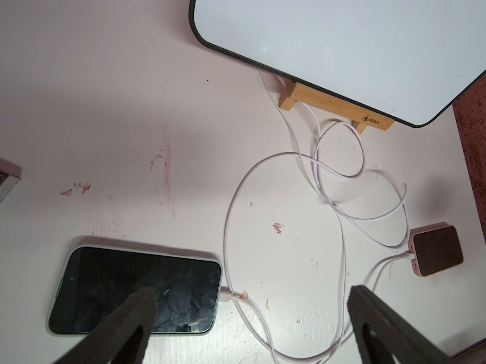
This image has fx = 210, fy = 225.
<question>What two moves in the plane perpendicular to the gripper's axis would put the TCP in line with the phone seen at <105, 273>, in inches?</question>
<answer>Left 5.6in, then down 3.0in</answer>
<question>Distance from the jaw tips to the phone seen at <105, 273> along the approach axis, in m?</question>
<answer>Approx. 0.075m</answer>
